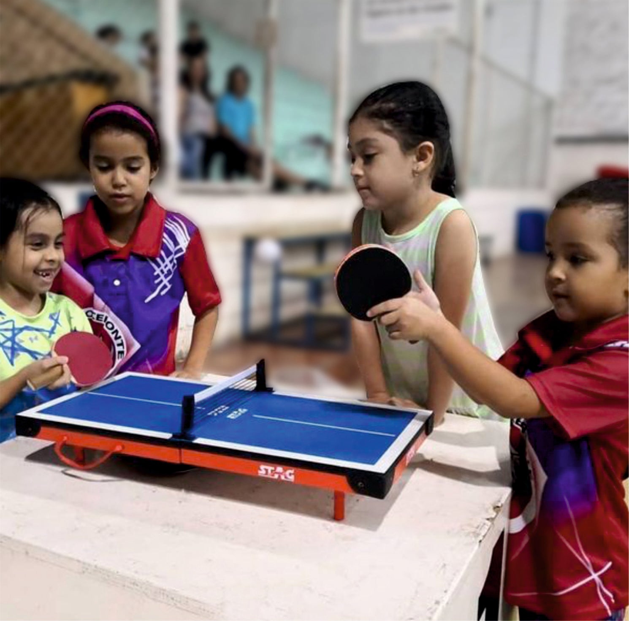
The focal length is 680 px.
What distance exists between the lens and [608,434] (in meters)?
0.83

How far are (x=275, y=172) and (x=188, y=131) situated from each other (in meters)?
1.21

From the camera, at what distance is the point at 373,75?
7.83 m

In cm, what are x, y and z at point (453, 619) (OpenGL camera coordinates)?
(14, -31, -67)

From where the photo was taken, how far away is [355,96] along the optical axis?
7727 mm

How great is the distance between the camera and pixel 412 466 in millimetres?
941

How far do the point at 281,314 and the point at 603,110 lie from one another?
5.70 meters

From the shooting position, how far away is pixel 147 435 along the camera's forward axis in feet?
2.74

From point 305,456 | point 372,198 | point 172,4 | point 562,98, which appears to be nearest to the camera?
point 305,456

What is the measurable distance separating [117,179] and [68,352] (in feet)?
0.90

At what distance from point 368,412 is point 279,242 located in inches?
131

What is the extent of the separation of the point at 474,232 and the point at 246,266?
325 centimetres

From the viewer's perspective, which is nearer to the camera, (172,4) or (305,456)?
(305,456)

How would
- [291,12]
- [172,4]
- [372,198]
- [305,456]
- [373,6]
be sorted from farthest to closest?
[291,12]
[172,4]
[373,6]
[372,198]
[305,456]

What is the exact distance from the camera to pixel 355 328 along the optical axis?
1.14 m

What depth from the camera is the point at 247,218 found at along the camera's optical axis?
14.0 feet

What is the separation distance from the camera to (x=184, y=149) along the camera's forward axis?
4.03 m

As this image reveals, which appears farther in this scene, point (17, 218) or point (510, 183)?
point (510, 183)

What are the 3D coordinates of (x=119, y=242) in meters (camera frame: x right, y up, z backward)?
(-0.33, 0.11, -1.15)

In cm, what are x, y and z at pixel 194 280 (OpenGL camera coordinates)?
(-21, 5, -120)

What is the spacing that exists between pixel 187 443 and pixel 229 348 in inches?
128

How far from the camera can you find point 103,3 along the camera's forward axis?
221 inches

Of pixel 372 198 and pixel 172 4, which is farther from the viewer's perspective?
pixel 172 4
